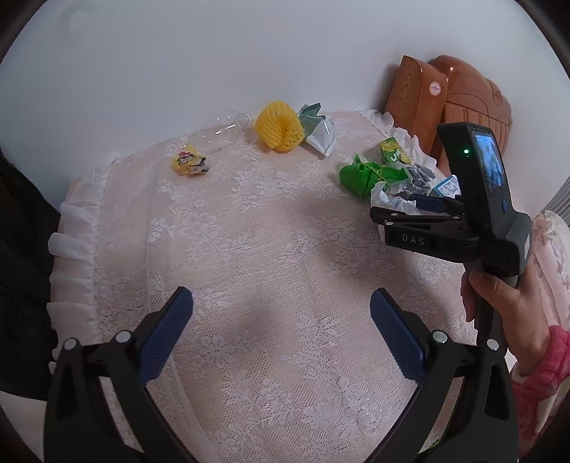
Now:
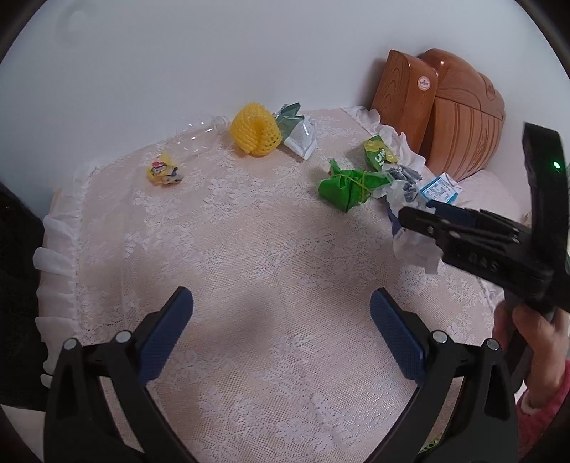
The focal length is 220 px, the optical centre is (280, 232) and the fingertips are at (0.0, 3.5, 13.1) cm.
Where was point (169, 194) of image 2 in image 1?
[195, 184]
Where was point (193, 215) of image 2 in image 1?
[220, 204]
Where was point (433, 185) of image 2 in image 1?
[446, 183]
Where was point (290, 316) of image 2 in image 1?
[317, 300]
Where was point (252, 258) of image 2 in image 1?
[280, 245]
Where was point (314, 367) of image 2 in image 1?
[341, 350]
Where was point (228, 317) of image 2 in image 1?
[256, 301]
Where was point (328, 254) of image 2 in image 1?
[351, 243]
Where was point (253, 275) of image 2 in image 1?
[281, 261]
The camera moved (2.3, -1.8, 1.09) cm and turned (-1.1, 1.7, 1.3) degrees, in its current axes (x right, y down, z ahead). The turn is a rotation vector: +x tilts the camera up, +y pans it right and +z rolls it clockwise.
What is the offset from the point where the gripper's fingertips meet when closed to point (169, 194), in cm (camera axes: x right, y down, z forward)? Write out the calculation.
In image 1: (195, 184)
Lens distortion: too large to triangulate
Depth ≈ 27.0 cm
Right of the camera ≈ -15.2 cm
Down from the camera ≈ -5.2 cm
Offset = (right, down, depth) − fingertips = (-15.2, -5.2, 27.0) − (0.0, 3.5, 13.1) = (-15.2, -8.7, 13.9) cm
Would the fingertips close on that exact spot? no
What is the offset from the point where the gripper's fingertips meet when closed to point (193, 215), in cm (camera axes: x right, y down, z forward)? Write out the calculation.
In image 1: (220, 204)
Lens distortion: too large to triangulate
Depth ≈ 25.7 cm
Right of the camera ≈ -10.8 cm
Down from the camera ≈ -2.1 cm
Offset = (right, down, depth) − fingertips = (-10.8, -2.1, 25.7) − (0.0, 3.5, 13.1) = (-10.8, -5.6, 12.6) cm
Would the fingertips close on that exact spot? no
